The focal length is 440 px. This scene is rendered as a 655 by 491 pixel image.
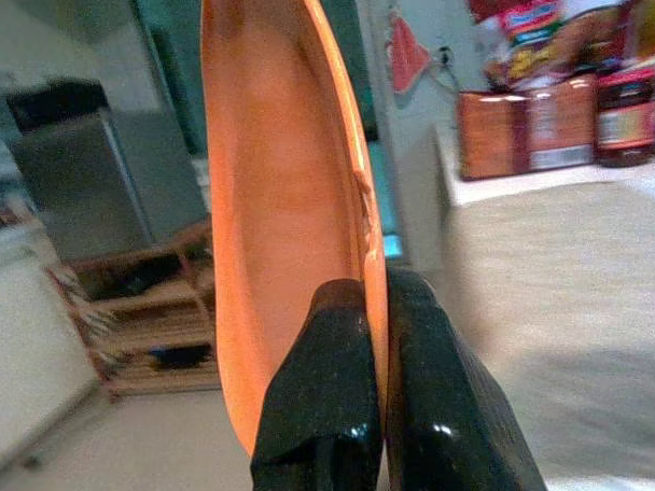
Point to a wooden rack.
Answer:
[150,314]

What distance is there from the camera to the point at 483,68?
599 millimetres

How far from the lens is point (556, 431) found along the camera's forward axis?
0.241 m

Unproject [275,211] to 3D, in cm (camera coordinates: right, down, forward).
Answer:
(-1.9, -1.3, 16.5)

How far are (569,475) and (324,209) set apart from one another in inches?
9.04

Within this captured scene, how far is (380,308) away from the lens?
0.070 metres

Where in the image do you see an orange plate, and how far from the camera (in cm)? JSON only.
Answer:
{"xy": [279, 197], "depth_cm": 16.2}

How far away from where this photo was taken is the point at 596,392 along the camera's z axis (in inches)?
9.09

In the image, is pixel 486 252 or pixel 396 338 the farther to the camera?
pixel 486 252

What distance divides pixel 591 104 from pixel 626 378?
43.8 centimetres

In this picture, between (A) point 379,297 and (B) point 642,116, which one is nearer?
(A) point 379,297

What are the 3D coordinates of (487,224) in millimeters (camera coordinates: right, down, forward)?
(156, -20, 420)

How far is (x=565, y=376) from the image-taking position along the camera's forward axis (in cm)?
23.3

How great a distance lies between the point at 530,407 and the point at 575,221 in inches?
7.91

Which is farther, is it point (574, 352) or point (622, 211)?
point (622, 211)

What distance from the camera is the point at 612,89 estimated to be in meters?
0.512

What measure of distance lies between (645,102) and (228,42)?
541 mm

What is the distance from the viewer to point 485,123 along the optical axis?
23.30 inches

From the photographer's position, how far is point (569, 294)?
26.2cm
